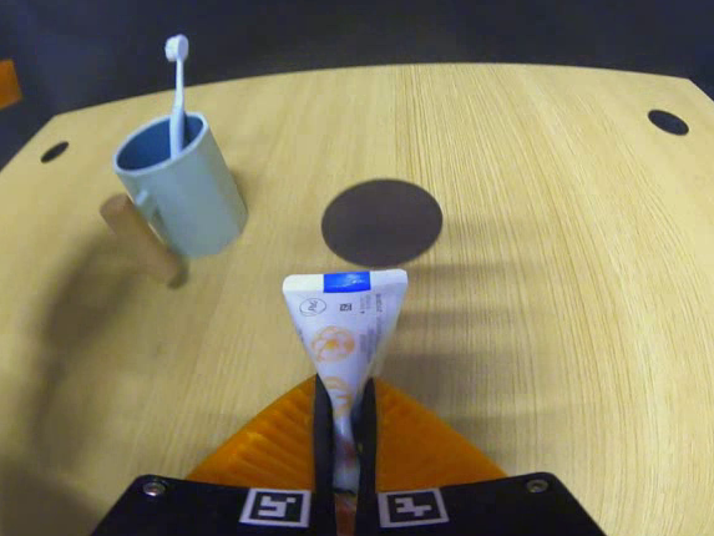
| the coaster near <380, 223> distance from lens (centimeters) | 32.1 |
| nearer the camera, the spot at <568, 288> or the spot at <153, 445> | spot at <153, 445> |
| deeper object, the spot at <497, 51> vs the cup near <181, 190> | spot at <497, 51> |
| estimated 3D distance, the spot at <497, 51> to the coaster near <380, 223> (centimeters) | 33.8 |
